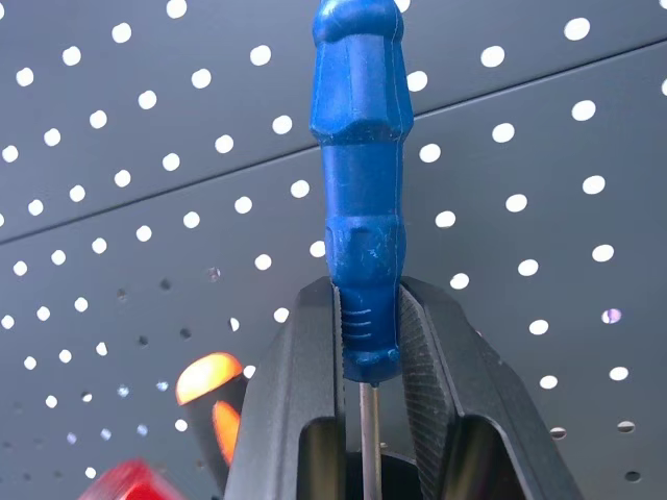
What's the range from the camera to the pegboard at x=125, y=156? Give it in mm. 172 millimetres
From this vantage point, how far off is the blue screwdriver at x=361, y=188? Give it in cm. 8.5 centimetres
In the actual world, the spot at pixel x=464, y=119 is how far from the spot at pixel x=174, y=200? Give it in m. 0.119 metres
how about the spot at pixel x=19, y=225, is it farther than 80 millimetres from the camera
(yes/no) Yes
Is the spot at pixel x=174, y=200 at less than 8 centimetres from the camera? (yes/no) No
